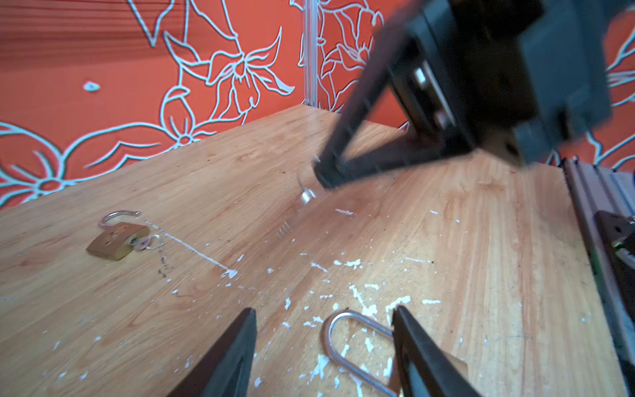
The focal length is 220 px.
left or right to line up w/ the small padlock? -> Left
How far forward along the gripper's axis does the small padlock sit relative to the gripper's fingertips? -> About 16.6 cm
